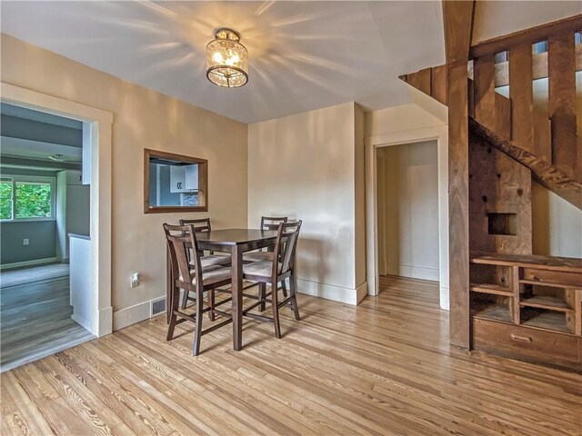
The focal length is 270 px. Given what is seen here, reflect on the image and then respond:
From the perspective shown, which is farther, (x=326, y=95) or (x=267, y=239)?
(x=326, y=95)

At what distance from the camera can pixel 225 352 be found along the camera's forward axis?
214cm

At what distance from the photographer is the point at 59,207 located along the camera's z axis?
618cm

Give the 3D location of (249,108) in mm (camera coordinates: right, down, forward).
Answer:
(-521, -1380, 3420)

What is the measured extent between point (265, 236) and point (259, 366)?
1.07 metres

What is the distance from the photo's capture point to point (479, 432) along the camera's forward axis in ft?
4.49

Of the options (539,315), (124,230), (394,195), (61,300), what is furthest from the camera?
(394,195)

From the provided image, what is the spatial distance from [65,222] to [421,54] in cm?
737

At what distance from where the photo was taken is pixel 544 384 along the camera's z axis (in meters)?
1.72

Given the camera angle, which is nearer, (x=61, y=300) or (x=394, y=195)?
(x=61, y=300)

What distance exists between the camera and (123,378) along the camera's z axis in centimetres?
183

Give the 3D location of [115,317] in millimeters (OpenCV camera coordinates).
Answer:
(-1639, 932, 2543)

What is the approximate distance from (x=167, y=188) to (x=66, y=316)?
260cm

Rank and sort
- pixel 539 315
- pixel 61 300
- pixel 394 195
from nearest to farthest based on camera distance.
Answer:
pixel 539 315 < pixel 61 300 < pixel 394 195

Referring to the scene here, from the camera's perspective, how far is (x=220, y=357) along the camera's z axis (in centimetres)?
208

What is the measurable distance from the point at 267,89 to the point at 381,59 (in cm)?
116

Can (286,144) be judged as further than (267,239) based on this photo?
Yes

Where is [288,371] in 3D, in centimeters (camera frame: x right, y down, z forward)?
(-2, 108, 189)

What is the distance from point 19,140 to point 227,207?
3080 mm

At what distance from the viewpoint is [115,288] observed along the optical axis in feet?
8.43

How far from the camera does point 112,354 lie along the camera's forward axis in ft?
6.95

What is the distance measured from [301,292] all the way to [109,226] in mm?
2340

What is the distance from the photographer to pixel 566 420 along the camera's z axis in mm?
1435
